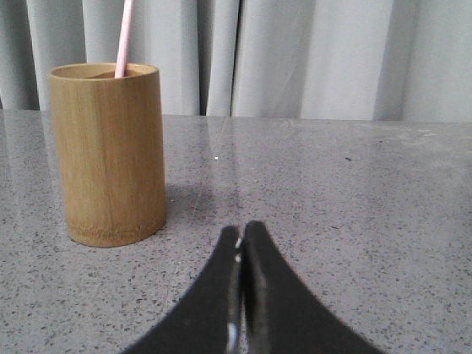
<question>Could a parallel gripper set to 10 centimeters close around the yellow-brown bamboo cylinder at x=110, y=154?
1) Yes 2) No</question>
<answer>1</answer>
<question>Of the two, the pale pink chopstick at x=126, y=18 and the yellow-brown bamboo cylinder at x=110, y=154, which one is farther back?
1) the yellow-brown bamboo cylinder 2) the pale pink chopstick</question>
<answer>2</answer>
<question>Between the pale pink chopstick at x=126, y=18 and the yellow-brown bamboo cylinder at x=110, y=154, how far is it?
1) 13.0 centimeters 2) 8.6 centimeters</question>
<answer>1</answer>
